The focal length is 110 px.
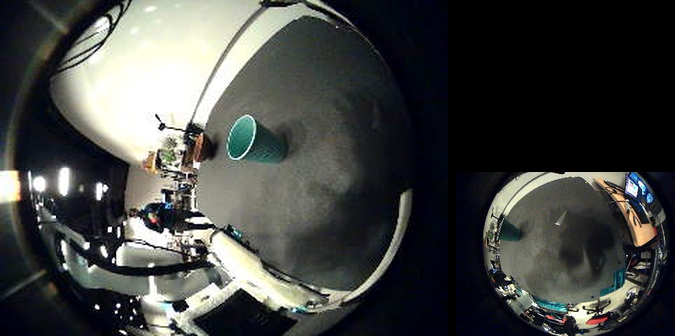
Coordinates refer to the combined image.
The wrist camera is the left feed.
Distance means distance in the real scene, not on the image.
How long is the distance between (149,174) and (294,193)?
696.9 cm

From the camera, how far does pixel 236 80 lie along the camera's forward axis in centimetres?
59.5

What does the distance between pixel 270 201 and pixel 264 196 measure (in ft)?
0.078

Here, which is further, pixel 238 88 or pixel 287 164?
pixel 238 88

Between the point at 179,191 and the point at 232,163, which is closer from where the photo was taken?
the point at 232,163

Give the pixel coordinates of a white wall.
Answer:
[140,76]

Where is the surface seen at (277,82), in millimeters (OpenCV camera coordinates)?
(178, -267, 258)

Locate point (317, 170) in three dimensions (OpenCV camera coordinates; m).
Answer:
(0.167, 0.008, 0.148)

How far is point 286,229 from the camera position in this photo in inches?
6.73

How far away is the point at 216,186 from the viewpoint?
511mm

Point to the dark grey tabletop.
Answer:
(329, 161)

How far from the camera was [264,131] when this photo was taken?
0.166 m

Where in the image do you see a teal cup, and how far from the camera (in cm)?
(255,140), 15.3 cm

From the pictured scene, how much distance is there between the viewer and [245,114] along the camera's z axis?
1.314 ft

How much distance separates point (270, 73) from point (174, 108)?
1.062 meters

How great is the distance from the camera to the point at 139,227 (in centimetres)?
414.2

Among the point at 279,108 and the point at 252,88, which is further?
the point at 252,88

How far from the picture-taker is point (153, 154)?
2.514 metres

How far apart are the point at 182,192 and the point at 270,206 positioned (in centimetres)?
548.0

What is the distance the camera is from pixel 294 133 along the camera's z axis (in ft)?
0.658
